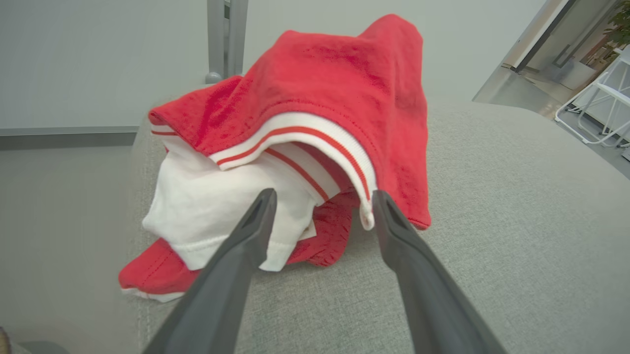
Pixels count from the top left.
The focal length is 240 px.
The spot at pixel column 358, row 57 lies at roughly 0.14 meters from the camera.
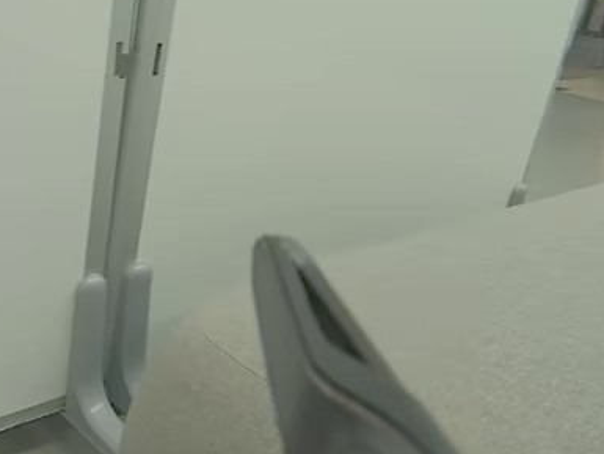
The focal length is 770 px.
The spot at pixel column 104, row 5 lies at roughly 0.70 meters from the camera.
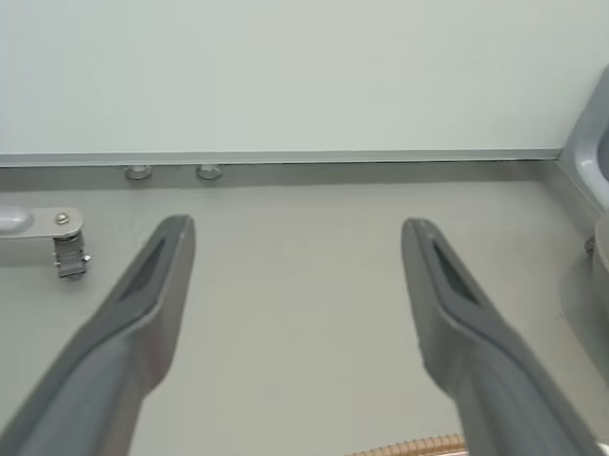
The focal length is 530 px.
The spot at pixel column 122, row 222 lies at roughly 0.67 meters from the camera.
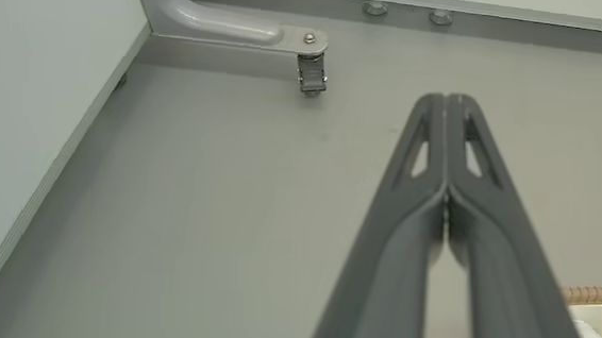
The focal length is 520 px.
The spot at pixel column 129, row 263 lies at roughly 0.55 meters from the camera.
